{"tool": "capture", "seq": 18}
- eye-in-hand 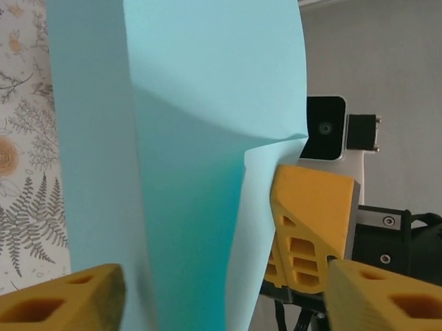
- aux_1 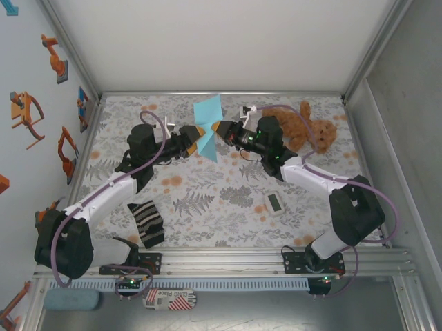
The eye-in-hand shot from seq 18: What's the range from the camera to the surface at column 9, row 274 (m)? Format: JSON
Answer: {"result_m": 0.300}
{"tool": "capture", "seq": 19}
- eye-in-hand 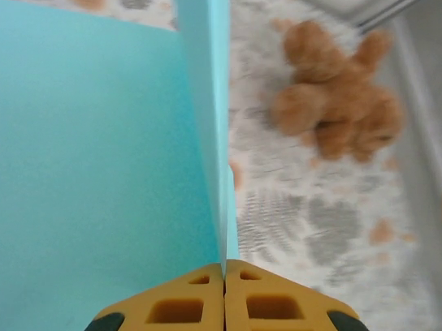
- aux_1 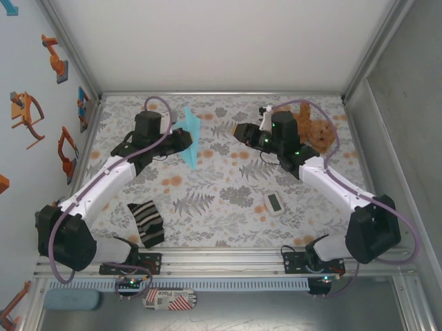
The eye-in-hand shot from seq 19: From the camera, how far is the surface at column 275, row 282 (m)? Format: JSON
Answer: {"result_m": 0.077}
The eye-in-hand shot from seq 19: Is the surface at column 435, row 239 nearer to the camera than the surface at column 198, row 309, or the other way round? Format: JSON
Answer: {"result": "surface at column 198, row 309"}
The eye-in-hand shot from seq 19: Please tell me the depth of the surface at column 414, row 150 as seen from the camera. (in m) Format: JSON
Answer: {"result_m": 0.710}
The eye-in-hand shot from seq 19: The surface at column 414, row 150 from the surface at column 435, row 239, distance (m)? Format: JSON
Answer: {"result_m": 0.196}
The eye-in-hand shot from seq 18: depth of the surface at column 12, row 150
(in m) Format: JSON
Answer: {"result_m": 0.325}
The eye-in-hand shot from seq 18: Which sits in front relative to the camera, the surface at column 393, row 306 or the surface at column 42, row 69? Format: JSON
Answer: {"result": "surface at column 393, row 306"}
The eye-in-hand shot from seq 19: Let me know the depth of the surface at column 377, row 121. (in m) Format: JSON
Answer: {"result_m": 0.514}
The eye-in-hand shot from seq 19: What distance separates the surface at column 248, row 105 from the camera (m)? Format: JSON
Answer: {"result_m": 0.442}
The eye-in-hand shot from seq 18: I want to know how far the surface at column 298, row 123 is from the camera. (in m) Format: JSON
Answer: {"result_m": 0.147}
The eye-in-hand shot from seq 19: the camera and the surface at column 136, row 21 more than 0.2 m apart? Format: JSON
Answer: {"result": true}
